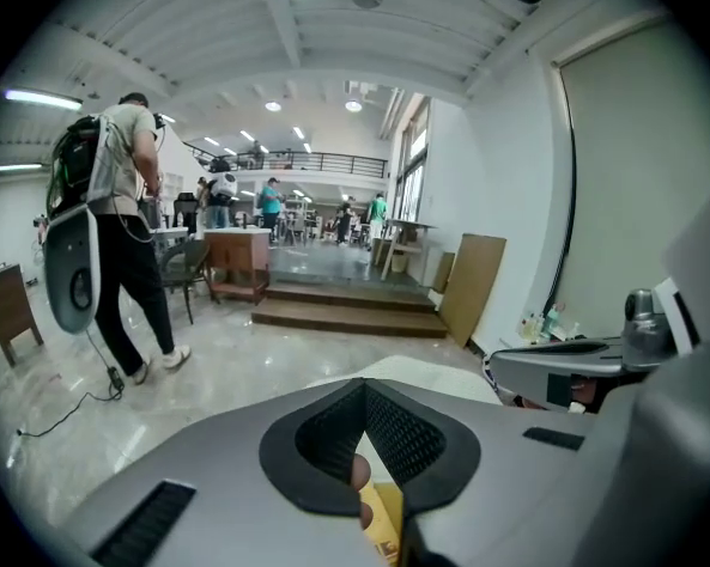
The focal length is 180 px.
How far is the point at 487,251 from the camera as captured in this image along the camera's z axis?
51.62 inches

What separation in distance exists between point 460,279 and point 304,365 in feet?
5.290

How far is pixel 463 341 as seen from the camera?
1453mm

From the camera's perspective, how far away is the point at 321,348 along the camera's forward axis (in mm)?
1316

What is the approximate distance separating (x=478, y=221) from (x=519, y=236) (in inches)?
20.87

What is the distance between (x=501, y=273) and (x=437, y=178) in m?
1.892

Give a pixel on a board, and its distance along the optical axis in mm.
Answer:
[473,287], 1451 mm

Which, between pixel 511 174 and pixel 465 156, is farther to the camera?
pixel 465 156

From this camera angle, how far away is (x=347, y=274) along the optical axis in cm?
231.1

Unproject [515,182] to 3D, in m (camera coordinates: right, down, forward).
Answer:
(1.195, -0.774, 0.977)

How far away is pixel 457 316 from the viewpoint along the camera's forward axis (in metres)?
1.607

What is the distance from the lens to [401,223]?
1940mm

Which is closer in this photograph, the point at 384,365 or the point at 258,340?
the point at 384,365

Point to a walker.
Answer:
(119, 220)

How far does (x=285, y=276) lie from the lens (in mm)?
2051

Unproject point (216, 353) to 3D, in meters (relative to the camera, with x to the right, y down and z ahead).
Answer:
(-0.989, 0.490, 1.058)

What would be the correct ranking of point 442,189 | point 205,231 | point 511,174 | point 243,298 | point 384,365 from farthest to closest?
point 442,189
point 243,298
point 205,231
point 511,174
point 384,365

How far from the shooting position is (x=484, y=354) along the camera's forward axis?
122.8 centimetres

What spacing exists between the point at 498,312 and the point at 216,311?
2.515m
